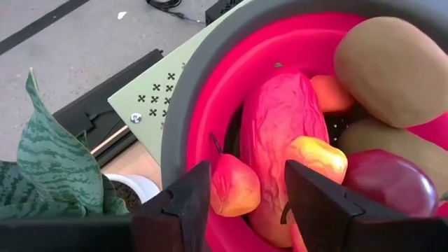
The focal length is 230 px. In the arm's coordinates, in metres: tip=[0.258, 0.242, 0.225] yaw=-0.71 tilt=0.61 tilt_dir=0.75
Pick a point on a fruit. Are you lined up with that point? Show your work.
Fruit: pixel (294, 133)
Going straight down, the gripper lands at: (242, 170)
Gap right in the picture: about 0.032 m
Gap up in the picture: about 0.021 m
Picture right, in the arm's axes = (cos(yaw), sin(yaw)) = (cos(-0.71), sin(-0.71)) = (0.758, -0.652)
Picture up, in the arm's axes = (-sin(yaw), cos(yaw)) = (0.652, 0.758)
Move = gap right * picture right + gap up * picture up = 0.032 * (0.758, -0.652) + 0.021 * (0.652, 0.758) = (0.038, -0.005) m
Target = tip + move = (0.258, 0.242) + (0.038, -0.005) = (0.296, 0.237) m
Distance to move = sqrt(0.038^2 + (-0.005)^2) = 0.038 m
Lined up (within 0.02 m)? 0.038 >= 0.02, so no
